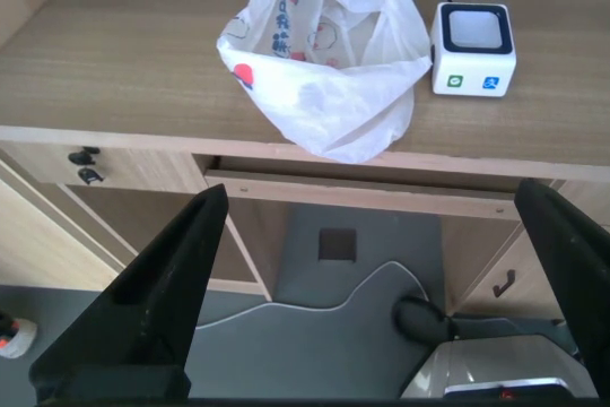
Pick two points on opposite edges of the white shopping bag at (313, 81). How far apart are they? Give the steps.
Actual size ≈ 20.6 cm
Endpoints: (241, 81), (415, 81)
Apparent size = 415 - 241 = 174 px
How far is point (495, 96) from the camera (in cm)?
50.5
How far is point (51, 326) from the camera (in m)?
1.07
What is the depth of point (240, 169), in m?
0.59
